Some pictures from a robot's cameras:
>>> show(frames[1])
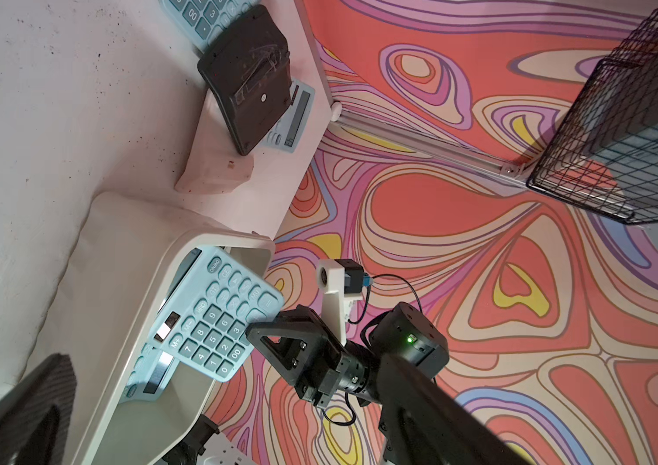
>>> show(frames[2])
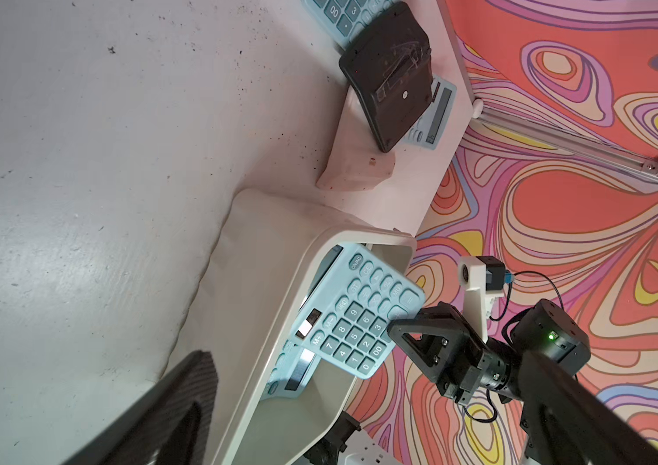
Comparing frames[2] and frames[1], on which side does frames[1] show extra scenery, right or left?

Right.

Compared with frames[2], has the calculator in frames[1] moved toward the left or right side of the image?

Left.

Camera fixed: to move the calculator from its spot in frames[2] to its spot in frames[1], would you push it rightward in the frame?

No.

